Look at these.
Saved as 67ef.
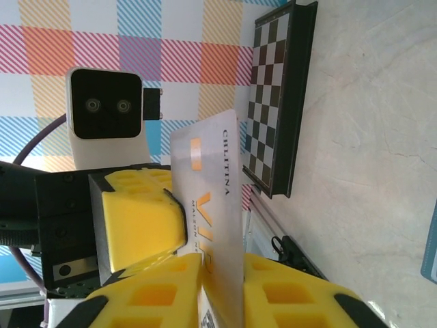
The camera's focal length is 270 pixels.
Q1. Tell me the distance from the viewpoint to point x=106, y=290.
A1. 6.5 centimetres

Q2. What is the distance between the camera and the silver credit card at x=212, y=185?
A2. 8.2 centimetres

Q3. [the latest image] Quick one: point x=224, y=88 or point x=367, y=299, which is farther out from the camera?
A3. point x=224, y=88

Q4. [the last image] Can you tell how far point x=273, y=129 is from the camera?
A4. 52.3 centimetres

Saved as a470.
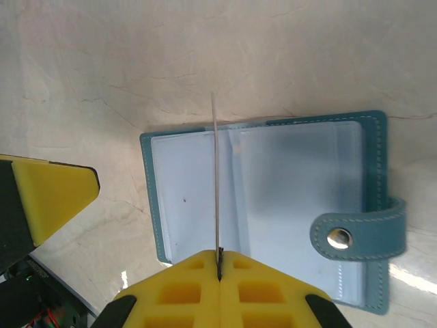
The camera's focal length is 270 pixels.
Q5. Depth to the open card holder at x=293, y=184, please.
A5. 14.5 centimetres

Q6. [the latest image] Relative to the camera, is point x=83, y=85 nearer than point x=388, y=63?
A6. no

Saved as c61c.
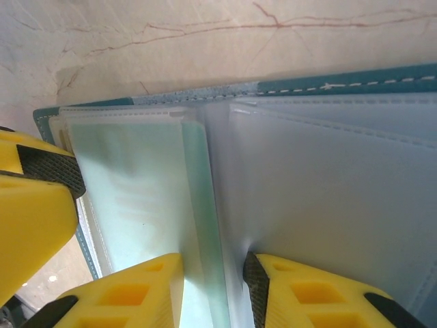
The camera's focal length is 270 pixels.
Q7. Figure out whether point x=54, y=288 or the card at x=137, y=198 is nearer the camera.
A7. the card at x=137, y=198

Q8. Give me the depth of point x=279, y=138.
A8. 6.6 centimetres

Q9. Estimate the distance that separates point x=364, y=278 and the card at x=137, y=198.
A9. 7.3 centimetres

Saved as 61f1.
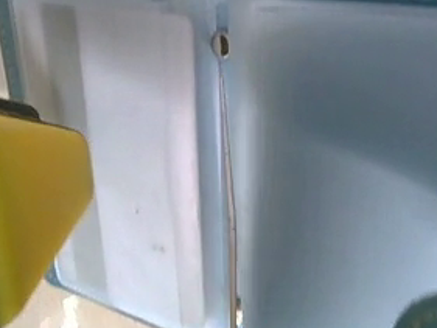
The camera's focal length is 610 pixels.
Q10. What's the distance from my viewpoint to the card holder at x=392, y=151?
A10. 11.6 centimetres

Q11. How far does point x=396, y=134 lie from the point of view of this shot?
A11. 11.4 centimetres

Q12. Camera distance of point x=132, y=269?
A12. 17.5 centimetres

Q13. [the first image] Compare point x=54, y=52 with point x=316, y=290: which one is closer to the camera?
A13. point x=316, y=290

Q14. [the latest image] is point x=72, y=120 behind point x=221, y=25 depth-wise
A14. yes

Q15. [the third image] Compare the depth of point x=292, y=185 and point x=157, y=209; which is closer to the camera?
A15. point x=292, y=185

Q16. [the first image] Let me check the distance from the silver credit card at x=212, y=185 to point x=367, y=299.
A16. 37.9 centimetres

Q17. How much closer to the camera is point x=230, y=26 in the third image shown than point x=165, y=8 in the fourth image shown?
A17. 7.1 centimetres

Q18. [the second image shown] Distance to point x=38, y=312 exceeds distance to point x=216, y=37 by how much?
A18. 17.8 centimetres

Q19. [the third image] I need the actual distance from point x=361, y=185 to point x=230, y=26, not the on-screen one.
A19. 5.0 centimetres

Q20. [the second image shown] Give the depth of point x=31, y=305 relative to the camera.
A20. 33.2 centimetres

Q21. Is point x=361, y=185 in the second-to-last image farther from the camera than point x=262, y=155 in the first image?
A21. no

